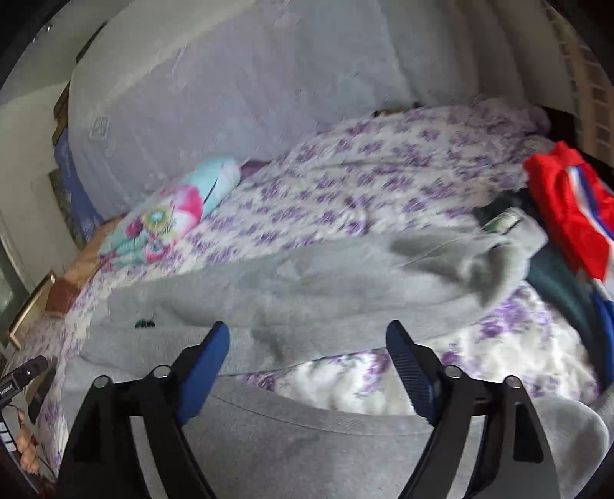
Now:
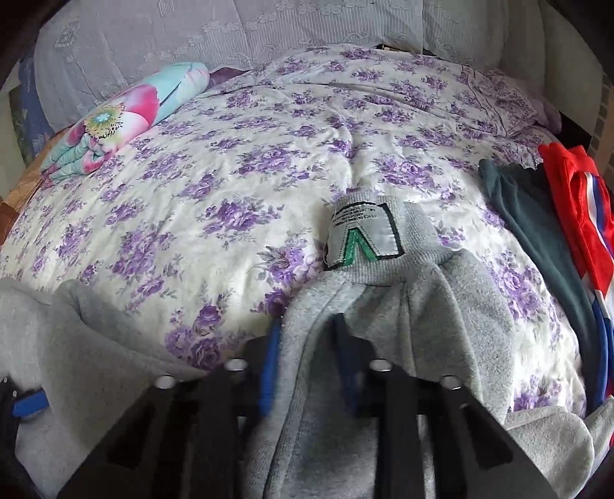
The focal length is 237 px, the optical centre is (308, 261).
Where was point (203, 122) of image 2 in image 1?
[244, 216]
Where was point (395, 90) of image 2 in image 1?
[397, 155]
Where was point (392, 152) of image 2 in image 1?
[396, 222]
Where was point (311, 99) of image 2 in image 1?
[330, 182]
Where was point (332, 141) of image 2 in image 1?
[348, 223]
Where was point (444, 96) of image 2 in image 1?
[440, 145]
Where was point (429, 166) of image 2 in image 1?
[425, 226]
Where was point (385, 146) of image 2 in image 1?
[391, 217]
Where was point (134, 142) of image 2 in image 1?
[188, 236]
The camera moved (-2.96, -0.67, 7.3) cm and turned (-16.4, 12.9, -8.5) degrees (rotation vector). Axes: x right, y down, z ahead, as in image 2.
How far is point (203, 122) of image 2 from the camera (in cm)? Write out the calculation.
In image 1: (244, 216)
Lens distortion: too large to triangulate
Depth by eye ≈ 37.2 cm
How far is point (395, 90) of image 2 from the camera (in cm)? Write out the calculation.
In image 1: (397, 155)
Lens distortion: too large to triangulate
Depth by eye ≈ 35.8 cm
